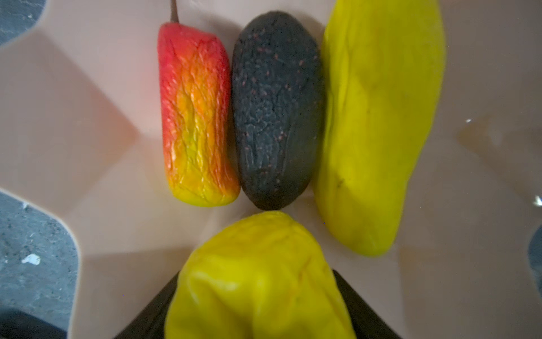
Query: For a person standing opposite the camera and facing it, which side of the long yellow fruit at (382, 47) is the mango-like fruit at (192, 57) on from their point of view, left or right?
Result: Right.
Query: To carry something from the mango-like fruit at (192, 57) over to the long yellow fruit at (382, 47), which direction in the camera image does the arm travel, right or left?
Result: Right.
